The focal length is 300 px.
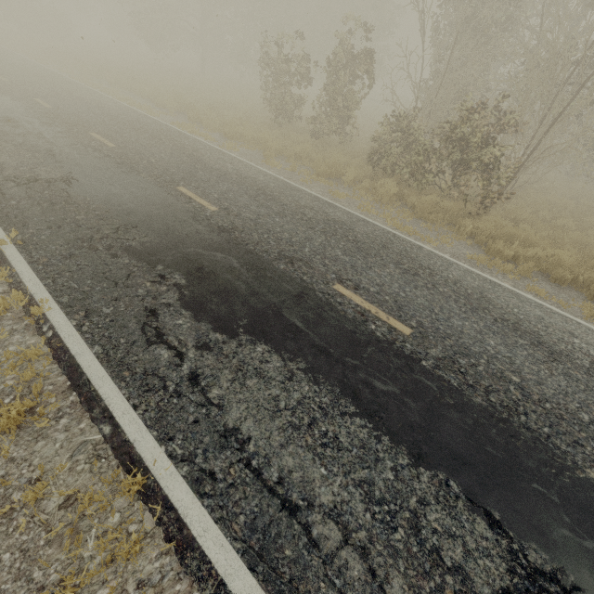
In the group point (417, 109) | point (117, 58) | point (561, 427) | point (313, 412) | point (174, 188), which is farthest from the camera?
point (117, 58)

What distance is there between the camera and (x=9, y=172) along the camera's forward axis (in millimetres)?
6727

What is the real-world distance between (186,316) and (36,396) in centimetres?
178

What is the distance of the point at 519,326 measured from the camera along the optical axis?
214 inches

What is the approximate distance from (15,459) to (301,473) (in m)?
2.67

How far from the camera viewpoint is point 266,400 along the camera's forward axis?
3.42 meters

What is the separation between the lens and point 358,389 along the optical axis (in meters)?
3.71

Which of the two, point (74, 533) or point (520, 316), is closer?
point (74, 533)

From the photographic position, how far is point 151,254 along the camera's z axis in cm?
518

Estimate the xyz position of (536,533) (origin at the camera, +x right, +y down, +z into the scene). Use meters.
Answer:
(2.26, 2.23, 2.80)

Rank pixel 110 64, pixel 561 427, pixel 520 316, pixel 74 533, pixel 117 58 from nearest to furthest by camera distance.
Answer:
pixel 74 533 → pixel 561 427 → pixel 520 316 → pixel 110 64 → pixel 117 58

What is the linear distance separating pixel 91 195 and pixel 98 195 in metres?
0.14

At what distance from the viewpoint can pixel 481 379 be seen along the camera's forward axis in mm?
4176

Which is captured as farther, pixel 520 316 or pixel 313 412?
pixel 520 316

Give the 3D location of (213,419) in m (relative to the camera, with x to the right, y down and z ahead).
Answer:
(-0.89, 1.31, 3.17)

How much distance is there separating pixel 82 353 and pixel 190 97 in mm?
19251

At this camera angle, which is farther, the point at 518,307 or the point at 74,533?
the point at 518,307

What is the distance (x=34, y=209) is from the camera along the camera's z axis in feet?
18.8

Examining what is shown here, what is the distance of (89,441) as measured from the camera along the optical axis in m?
2.95

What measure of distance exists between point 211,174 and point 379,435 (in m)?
8.12

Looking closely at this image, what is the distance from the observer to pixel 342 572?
239 centimetres

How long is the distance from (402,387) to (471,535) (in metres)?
1.54
